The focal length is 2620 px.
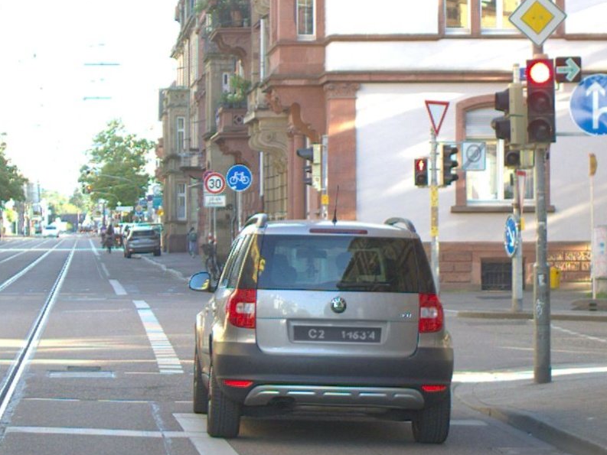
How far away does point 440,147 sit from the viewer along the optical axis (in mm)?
58471

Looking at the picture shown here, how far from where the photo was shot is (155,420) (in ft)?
70.5

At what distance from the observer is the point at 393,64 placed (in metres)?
58.4

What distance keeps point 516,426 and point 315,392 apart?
3817mm

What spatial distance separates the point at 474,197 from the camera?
5851cm

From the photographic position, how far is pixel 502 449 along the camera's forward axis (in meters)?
20.1

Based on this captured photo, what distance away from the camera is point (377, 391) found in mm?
18704

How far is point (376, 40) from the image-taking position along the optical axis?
58370mm

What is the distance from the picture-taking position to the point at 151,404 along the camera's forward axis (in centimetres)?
2346

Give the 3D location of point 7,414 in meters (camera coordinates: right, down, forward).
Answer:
(-2.49, 1.56, 21.95)

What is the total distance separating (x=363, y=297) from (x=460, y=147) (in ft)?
112

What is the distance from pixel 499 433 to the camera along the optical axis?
21699mm

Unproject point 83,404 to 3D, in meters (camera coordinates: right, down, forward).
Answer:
(-1.95, 1.56, 23.22)

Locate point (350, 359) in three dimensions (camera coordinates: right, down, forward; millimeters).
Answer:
(334, 933, 18739)
